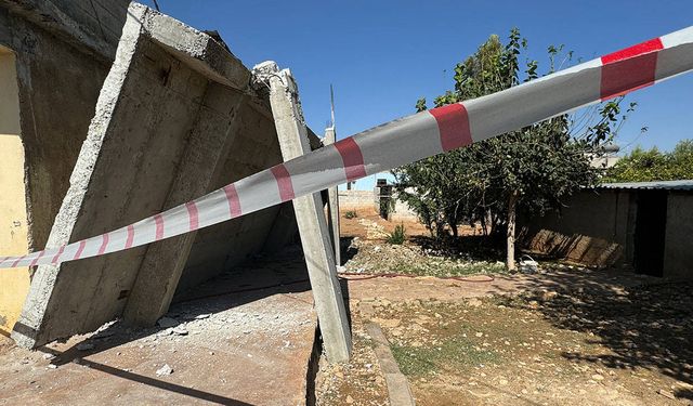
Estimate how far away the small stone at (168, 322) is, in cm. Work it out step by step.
Opposite edges: (157, 322), (179, 322)
True size ≈ 25.5 cm
Size in pixels = 179 − 157 = 22 px
Focal length ≈ 400 px
Depth = focal length × true size / size in pixels = 400 × 25.5 / 22 = 463.6 cm
